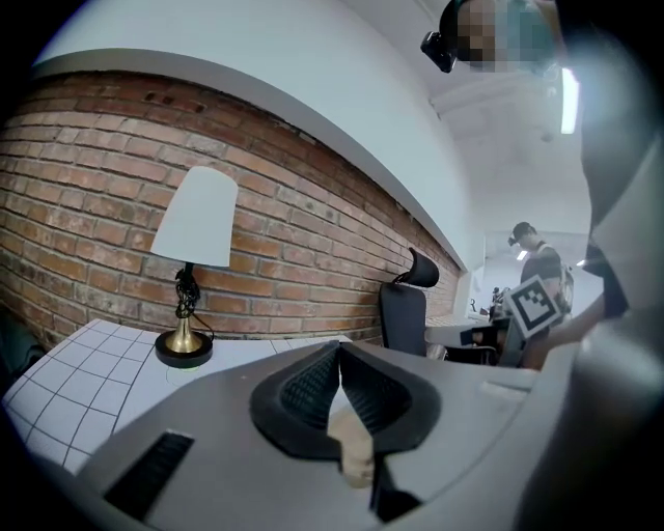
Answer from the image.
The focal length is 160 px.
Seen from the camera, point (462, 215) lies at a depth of 1.408 meters.
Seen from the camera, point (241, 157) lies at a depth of 0.360 meters.
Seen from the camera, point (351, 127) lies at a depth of 0.416 meters.
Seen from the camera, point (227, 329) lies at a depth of 0.378 meters.
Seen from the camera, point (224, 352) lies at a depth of 0.304 meters.
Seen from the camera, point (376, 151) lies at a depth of 0.492 meters.
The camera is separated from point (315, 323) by 0.560 meters.
